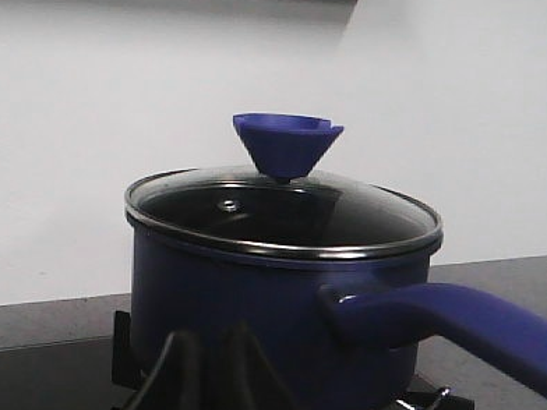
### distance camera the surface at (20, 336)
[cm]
roughly 51.9 centimetres

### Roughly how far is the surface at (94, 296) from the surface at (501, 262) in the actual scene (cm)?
roughly 46.5 centimetres

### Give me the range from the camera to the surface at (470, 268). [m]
roughly 0.780 metres

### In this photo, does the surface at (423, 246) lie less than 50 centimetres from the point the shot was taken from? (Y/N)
Y

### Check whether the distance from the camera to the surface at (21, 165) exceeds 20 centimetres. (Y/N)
Y

